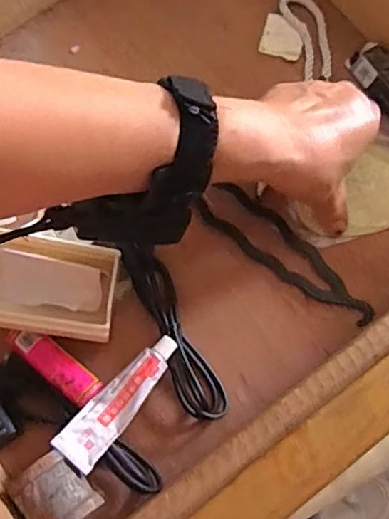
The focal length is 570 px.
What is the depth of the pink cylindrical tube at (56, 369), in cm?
38.5
